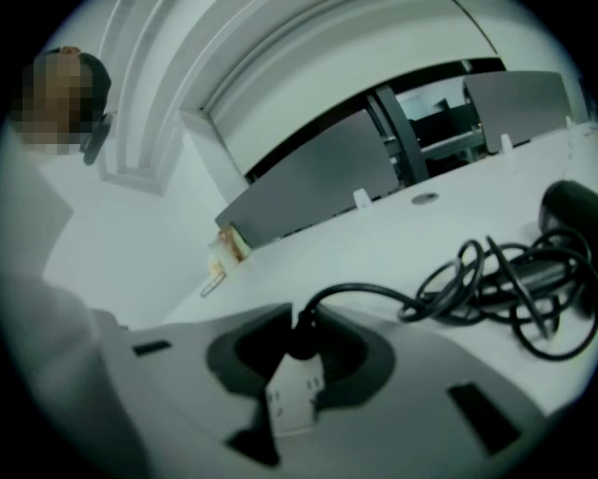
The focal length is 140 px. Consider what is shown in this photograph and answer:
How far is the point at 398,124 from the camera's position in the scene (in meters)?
0.459

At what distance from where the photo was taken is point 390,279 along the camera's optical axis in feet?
0.519

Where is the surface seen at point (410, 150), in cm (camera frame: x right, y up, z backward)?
(48.7, 38.9, -49.1)

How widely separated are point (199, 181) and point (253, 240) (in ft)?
1.776

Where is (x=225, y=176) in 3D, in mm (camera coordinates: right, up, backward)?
(-471, 359, -754)

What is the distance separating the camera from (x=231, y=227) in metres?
0.638

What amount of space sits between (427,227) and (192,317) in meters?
0.655

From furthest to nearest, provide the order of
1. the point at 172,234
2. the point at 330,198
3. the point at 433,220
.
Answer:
the point at 172,234, the point at 330,198, the point at 433,220

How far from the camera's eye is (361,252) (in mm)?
240

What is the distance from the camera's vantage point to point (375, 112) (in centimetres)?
49.3

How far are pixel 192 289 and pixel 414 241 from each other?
1487 mm

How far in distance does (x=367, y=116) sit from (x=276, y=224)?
0.474 m

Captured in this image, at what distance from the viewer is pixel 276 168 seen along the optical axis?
0.444 metres

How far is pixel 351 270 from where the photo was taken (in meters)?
0.212

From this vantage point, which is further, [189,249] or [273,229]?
[189,249]

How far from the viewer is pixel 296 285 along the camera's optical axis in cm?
25.4

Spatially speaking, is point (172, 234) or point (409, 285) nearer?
point (409, 285)
